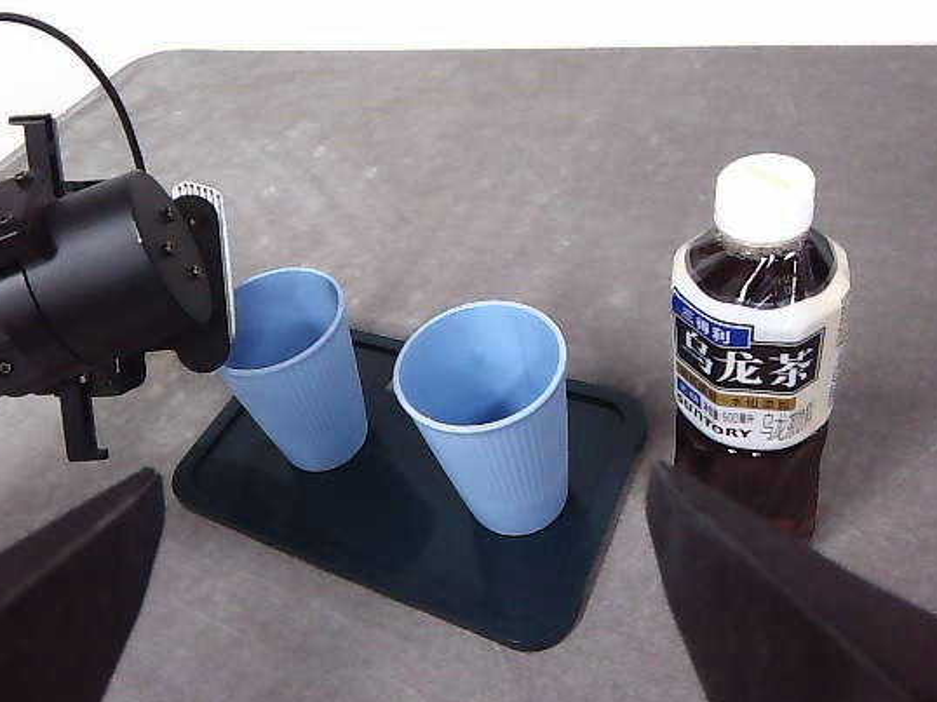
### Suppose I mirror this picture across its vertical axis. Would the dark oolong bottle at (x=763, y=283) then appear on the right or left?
left

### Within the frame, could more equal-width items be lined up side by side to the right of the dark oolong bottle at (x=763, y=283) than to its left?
no

